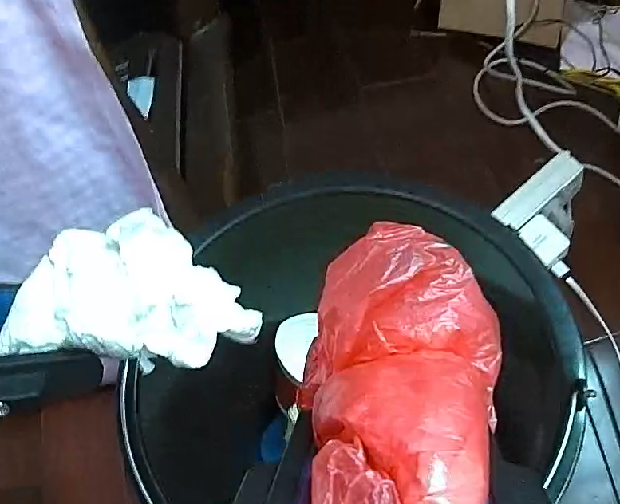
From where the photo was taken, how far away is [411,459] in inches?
3.03

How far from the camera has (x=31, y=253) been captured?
32.0 centimetres

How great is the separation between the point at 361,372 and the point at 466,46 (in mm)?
760

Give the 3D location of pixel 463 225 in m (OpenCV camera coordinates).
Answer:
(0.084, -0.016, 0.263)

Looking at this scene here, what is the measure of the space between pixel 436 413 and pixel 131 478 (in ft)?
0.640

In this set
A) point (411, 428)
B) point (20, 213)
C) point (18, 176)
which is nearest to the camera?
point (411, 428)

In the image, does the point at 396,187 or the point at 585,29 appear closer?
the point at 396,187

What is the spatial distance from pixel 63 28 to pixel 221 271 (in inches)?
7.01

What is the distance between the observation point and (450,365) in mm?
96

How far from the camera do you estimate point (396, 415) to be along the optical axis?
8.5cm

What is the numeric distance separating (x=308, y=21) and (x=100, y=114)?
68.2 cm

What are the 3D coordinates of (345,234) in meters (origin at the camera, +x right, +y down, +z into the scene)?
(0.023, -0.012, 0.321)

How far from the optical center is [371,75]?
712 mm

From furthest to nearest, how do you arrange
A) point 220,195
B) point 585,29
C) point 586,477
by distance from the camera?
point 585,29, point 220,195, point 586,477

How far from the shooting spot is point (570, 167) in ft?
1.545

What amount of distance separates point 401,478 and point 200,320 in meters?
0.088

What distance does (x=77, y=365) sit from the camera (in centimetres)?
13.9

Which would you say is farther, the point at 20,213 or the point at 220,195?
the point at 220,195

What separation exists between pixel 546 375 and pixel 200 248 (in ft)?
0.680

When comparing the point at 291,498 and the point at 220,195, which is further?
the point at 220,195

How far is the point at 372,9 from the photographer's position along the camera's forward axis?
0.816 m

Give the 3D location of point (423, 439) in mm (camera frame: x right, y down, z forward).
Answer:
(19, 33, 80)

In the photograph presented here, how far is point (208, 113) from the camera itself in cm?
59.8
